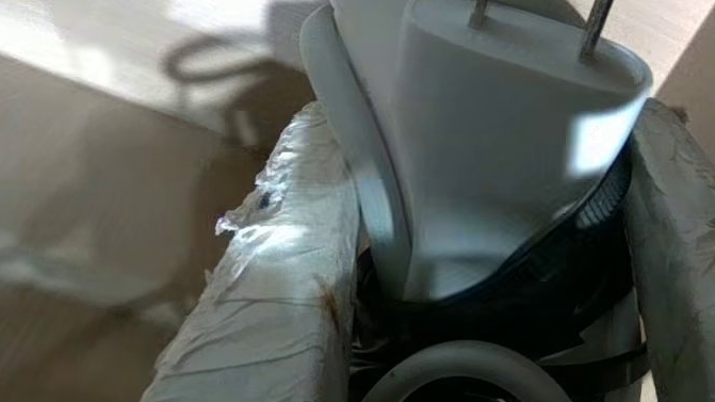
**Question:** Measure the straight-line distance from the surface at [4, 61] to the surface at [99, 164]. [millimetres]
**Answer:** 81 mm.

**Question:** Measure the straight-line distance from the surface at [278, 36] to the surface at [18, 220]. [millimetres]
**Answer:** 141 mm.

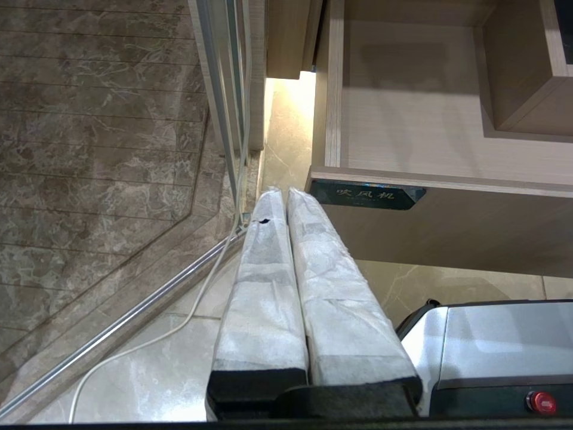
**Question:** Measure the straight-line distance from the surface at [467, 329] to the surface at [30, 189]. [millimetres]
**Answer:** 739 mm.

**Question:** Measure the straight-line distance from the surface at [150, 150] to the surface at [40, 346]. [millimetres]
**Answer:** 392 mm.

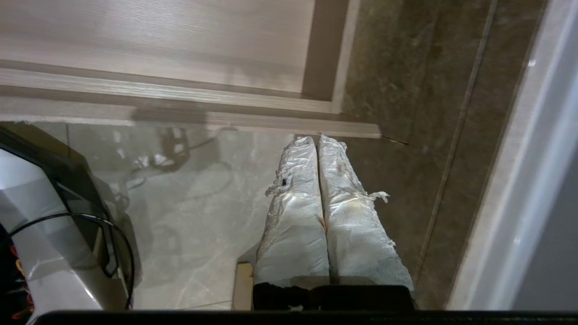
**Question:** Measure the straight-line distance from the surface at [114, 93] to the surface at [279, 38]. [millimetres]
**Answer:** 291 mm.

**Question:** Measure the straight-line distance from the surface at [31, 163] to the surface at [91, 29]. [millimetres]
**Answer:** 234 mm.

